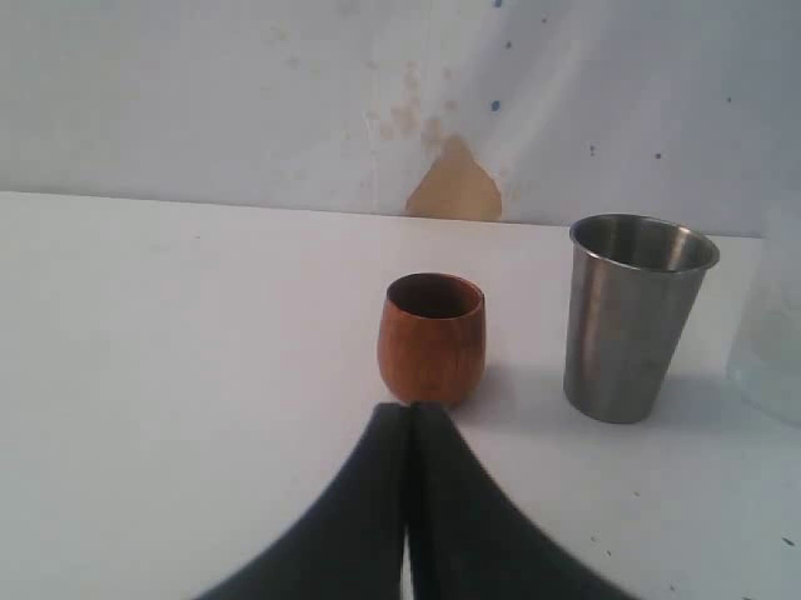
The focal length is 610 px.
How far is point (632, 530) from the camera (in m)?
0.327
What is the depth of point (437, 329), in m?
0.373
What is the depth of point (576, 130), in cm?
66.1
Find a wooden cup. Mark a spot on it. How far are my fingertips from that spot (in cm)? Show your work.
Where the fingertips would meet: pixel (406, 436), depth ≈ 12.0 cm
Wooden cup: pixel (432, 338), depth ≈ 37.5 cm
Ahead = object depth - fingertip depth = 37.5 - 12.0 = 25.5 cm
Right of the fingertips ≈ 1.9 cm
Down from the fingertips ≈ 0.8 cm
Total distance = √(ahead² + right² + down²) = √(25.5² + 1.9² + 0.8²) = 25.6 cm
